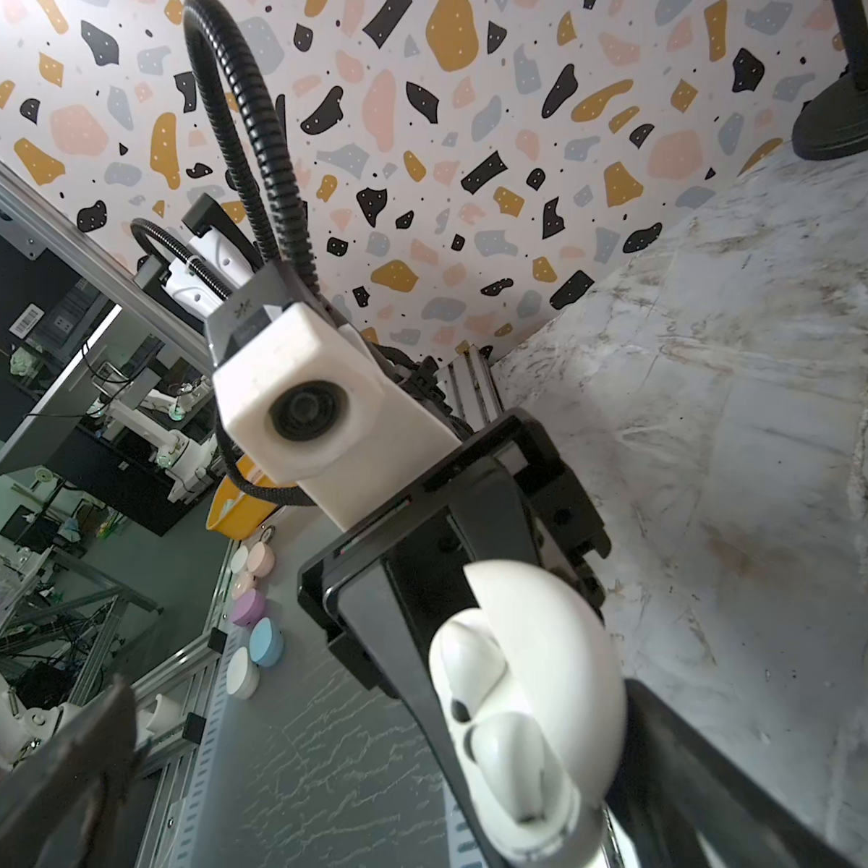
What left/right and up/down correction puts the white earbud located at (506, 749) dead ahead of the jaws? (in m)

0.025 meters to the right, 0.001 meters down

